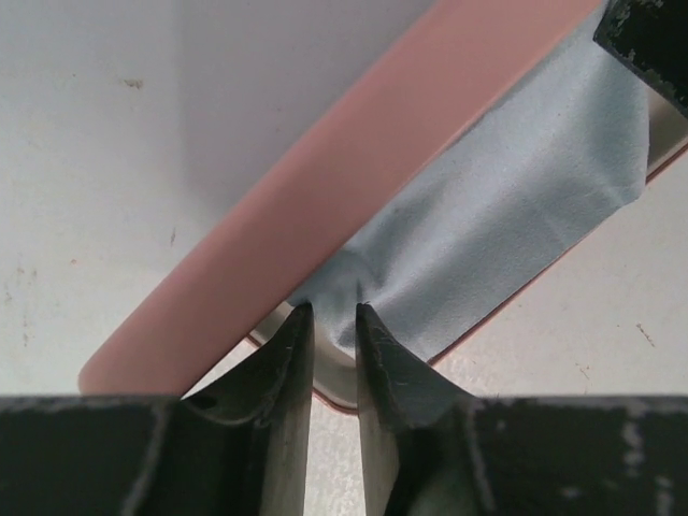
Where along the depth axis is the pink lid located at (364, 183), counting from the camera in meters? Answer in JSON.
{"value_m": 0.06}
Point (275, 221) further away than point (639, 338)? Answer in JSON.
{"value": false}
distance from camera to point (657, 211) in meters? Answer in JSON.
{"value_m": 0.17}
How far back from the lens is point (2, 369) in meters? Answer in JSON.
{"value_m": 0.15}
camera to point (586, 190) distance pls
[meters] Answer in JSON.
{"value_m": 0.15}
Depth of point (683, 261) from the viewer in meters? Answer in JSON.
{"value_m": 0.18}
